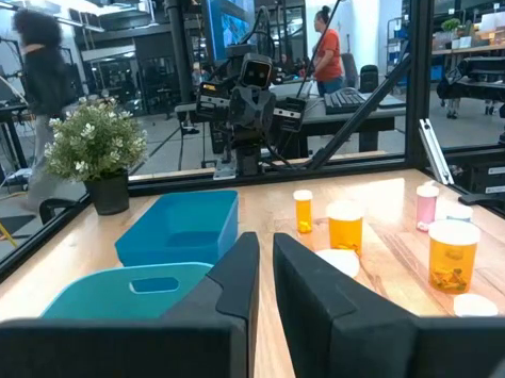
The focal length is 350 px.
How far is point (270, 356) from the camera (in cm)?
30.5
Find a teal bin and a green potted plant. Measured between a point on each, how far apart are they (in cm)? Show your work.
Teal bin: at (115, 294), depth ≈ 32.6 cm
Green potted plant: at (96, 149), depth ≈ 61.4 cm
Offset in the image plane ≈ 21.7 cm
Depth offset = 61.4 − 32.6 = 28.8 cm
Straight-line distance = √(offset in the image plane² + depth offset²) = √(21.7² + 28.8²) = 36.1 cm
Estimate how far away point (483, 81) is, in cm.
82.5
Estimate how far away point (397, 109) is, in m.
1.038
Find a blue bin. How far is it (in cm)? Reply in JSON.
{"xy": [183, 232], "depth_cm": 56.7}
